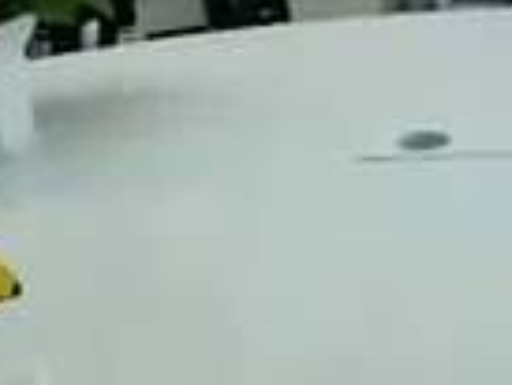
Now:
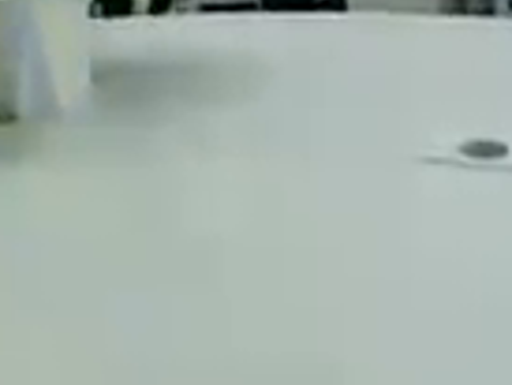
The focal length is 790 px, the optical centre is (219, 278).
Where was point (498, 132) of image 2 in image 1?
[438, 122]
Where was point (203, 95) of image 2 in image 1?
[149, 121]
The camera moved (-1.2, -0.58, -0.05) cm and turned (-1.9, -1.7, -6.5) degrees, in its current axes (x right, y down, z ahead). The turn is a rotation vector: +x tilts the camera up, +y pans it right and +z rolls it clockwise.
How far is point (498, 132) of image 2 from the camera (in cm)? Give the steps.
Same point in image 1: (438, 122)
Lens distortion: too large to triangulate
Depth ≈ 58.3 cm
